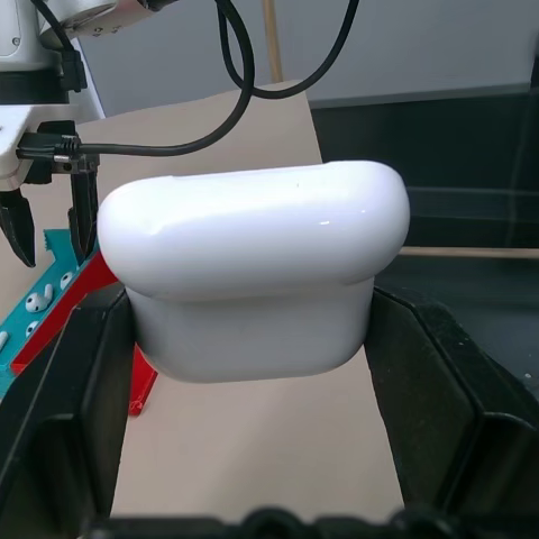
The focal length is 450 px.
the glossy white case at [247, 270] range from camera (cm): 7.3
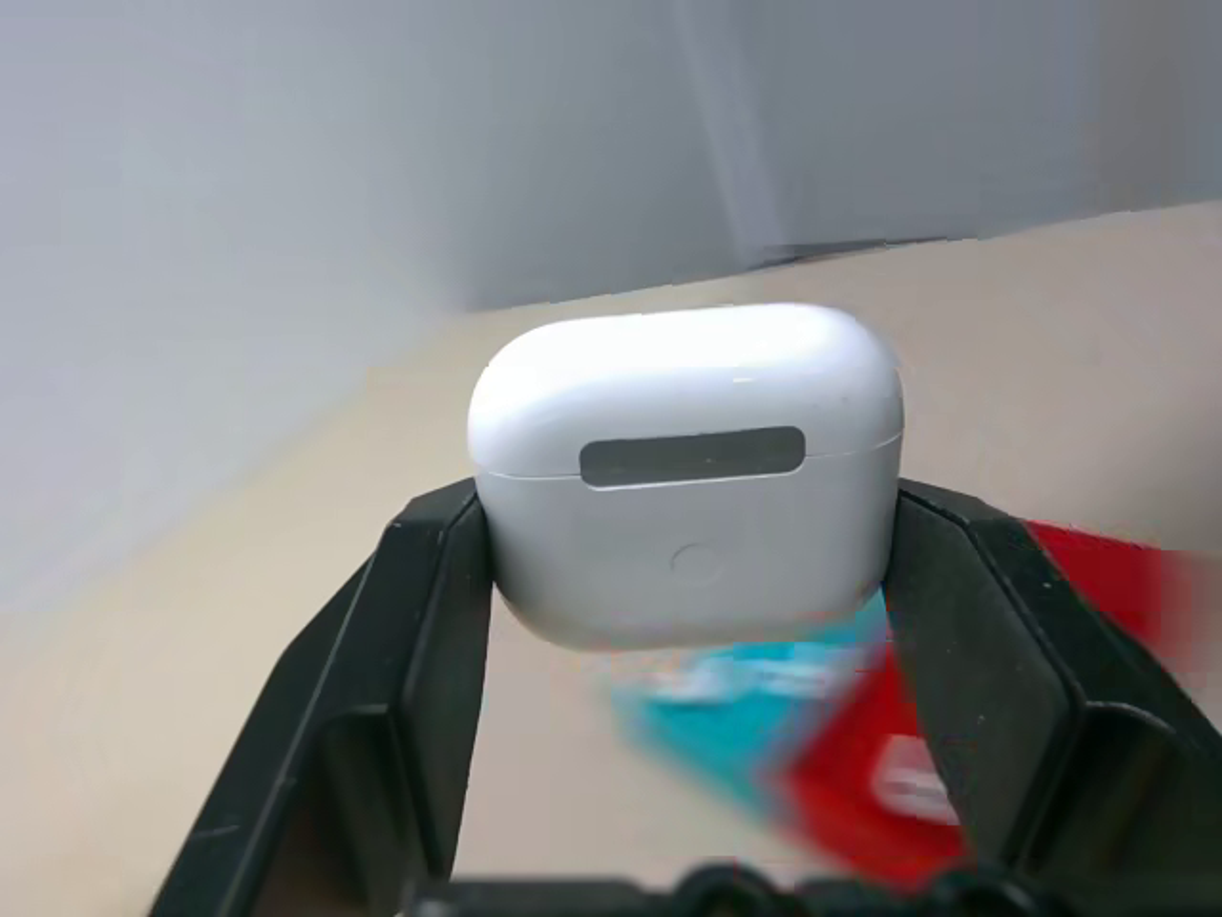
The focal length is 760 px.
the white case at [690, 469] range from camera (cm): 8.5
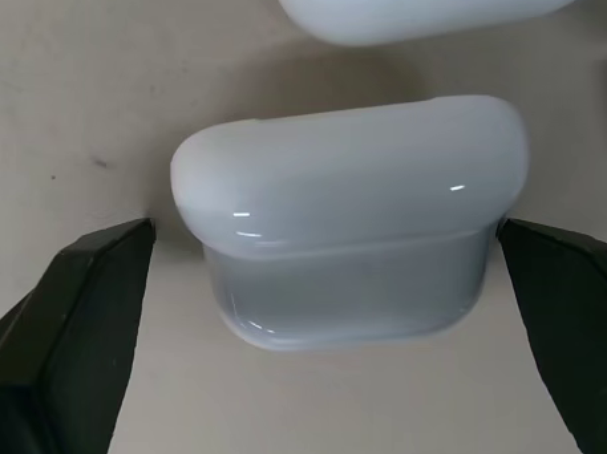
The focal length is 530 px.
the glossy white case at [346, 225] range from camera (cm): 7.3
